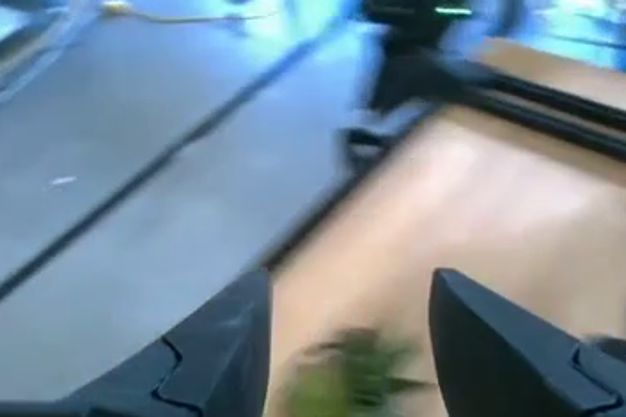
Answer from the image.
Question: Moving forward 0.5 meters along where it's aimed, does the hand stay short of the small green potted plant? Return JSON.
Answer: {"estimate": false}

